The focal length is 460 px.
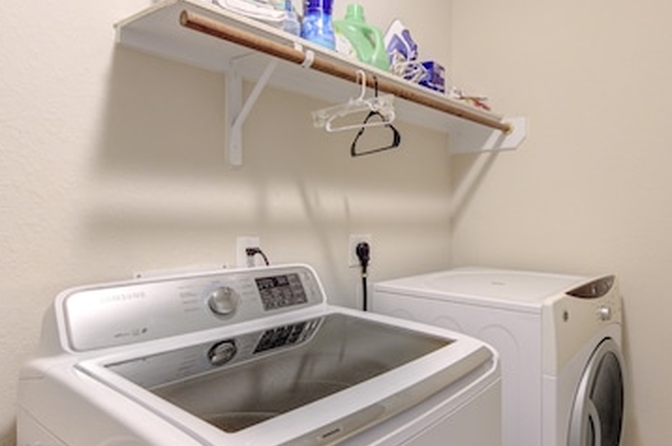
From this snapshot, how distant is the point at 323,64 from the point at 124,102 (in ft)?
1.65

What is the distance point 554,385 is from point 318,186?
1.02 m

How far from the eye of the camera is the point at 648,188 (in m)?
1.65

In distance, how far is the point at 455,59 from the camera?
7.60ft

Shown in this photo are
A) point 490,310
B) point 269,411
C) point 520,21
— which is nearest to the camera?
point 269,411

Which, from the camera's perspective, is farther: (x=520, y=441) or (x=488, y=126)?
(x=488, y=126)

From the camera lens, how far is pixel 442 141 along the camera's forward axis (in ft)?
7.40

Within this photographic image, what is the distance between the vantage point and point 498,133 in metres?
2.11

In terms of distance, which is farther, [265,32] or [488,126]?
[488,126]

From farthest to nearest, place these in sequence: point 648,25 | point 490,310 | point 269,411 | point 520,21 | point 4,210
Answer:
point 520,21
point 648,25
point 490,310
point 4,210
point 269,411

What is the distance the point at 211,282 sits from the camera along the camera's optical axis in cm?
122

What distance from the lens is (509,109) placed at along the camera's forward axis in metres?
2.09

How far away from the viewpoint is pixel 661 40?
1.61 metres

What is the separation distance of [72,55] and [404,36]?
1.08 metres

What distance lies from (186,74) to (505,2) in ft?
5.24

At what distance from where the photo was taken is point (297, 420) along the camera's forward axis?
27.3 inches

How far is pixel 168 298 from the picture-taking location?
1137mm

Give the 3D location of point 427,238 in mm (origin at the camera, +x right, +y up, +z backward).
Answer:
(469, -76, -2181)

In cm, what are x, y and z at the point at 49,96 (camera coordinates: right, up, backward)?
(-61, 28, -115)

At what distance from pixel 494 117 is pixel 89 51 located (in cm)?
146

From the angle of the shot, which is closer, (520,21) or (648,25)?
(648,25)

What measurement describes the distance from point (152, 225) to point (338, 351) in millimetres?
609

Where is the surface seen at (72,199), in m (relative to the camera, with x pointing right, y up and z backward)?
(-0.58, 0.06, -1.19)
